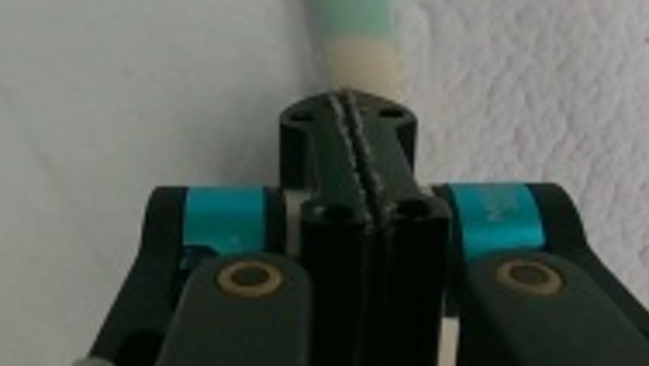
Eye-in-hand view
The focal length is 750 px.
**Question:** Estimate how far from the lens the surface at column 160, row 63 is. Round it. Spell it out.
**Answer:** Eleven centimetres

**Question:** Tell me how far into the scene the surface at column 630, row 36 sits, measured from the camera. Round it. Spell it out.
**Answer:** Twelve centimetres

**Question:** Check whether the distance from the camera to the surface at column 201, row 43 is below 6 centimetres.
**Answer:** No

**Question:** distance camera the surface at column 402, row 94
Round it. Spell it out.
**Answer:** Eleven centimetres

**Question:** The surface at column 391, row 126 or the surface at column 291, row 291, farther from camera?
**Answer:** The surface at column 391, row 126

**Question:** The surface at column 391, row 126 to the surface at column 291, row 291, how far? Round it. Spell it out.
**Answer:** Three centimetres

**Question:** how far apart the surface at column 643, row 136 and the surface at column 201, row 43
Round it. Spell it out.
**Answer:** Seven centimetres

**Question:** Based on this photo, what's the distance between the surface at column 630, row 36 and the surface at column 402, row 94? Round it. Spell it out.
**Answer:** Four centimetres

